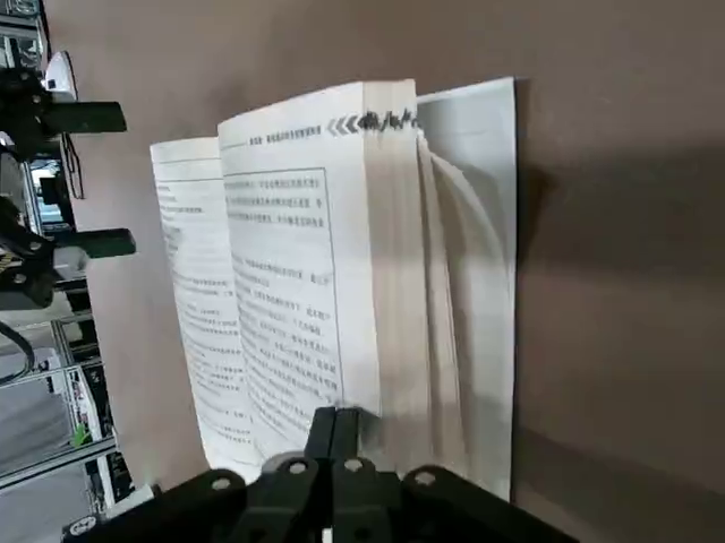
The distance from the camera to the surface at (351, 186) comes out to 13.7 centimetres.
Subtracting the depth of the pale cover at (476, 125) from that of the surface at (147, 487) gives 70.1 centimetres.
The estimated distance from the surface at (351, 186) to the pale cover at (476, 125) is 4.4 centimetres.
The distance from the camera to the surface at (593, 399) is 12.7 centimetres.
